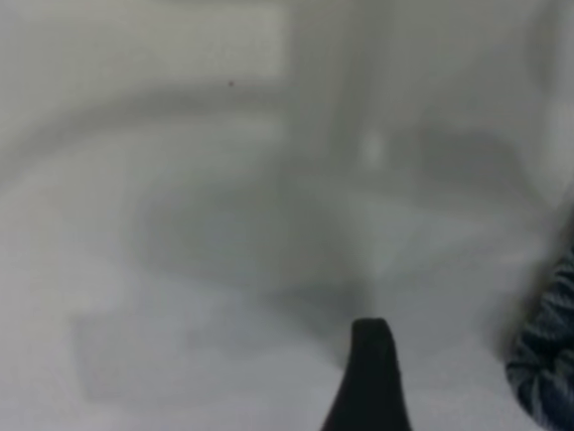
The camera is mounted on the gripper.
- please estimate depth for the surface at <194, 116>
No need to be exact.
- 0.17 meters.
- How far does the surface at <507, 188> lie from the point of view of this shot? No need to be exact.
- 0.17 meters.
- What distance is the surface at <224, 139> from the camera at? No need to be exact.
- 0.17 meters.
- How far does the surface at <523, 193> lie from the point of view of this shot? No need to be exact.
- 0.17 meters.
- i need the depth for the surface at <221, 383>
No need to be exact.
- 0.18 meters.
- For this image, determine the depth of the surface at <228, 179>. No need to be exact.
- 0.17 meters.
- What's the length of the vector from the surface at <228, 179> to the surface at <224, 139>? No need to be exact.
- 0.01 meters.
